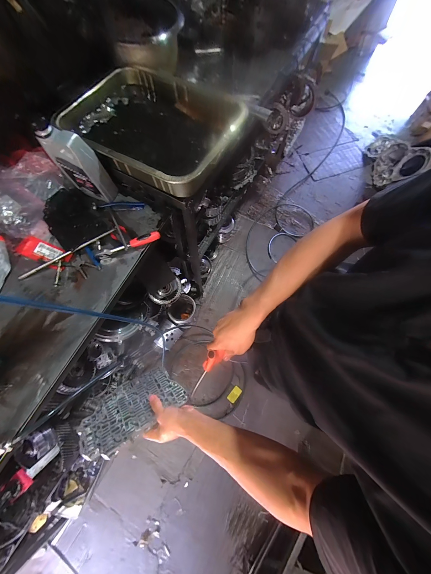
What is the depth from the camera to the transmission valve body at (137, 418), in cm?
53.1
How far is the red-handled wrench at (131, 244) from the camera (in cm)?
62.1
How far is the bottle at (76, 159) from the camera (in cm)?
60.2
